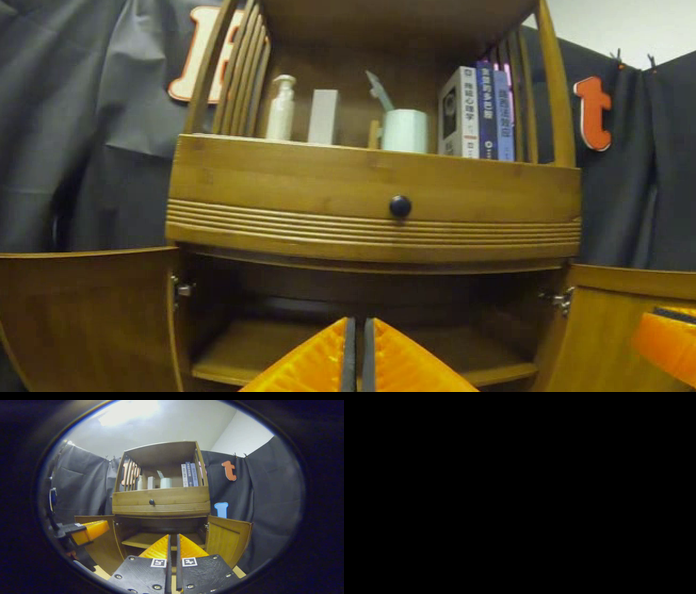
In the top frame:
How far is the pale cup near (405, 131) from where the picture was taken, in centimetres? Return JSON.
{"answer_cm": 57.5}
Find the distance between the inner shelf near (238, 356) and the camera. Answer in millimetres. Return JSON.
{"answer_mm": 484}
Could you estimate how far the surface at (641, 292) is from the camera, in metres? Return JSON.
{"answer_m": 0.263}
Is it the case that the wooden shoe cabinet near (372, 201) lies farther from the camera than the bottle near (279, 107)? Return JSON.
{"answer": false}
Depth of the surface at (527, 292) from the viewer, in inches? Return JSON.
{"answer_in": 19.9}
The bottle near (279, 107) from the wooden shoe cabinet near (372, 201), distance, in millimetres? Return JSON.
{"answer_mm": 373}
